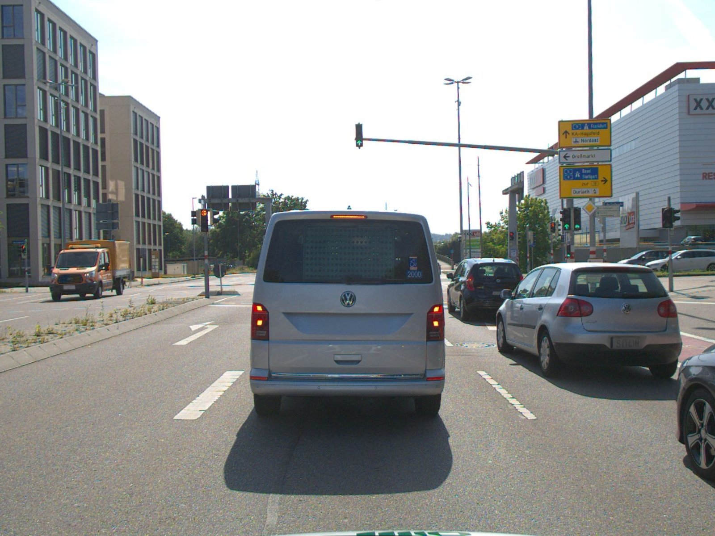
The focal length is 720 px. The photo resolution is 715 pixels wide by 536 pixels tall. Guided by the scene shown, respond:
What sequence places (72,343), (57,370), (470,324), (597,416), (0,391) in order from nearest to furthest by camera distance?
1. (597,416)
2. (0,391)
3. (57,370)
4. (72,343)
5. (470,324)

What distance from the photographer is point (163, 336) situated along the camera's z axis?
1455cm

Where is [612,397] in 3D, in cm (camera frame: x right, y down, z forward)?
(286, 138, 804)

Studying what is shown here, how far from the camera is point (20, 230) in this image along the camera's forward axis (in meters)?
68.1

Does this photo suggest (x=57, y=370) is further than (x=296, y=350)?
Yes

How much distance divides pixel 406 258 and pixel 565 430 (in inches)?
82.9

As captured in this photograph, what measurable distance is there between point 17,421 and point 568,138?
23.8m

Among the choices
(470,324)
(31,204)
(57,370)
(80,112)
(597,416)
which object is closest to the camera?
(597,416)

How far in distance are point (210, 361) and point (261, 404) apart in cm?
425

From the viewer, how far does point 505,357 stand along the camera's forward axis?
11.3m

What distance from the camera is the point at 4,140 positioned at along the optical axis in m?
67.8

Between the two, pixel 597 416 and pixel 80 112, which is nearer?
pixel 597 416

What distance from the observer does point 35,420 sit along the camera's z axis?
22.8ft

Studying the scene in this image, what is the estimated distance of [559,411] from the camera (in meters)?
7.33

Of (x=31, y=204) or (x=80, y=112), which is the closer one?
(x=31, y=204)

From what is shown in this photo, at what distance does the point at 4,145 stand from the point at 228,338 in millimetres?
62804

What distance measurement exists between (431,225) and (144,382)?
14.9ft

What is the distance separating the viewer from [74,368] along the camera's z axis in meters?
10.4

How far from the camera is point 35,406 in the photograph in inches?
302

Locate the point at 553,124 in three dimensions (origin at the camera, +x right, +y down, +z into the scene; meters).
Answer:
(7.42, -5.19, 27.14)

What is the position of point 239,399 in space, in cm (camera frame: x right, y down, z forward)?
(-131, 139, 806)

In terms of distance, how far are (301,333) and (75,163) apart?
77.8 m

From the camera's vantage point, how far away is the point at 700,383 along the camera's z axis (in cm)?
546
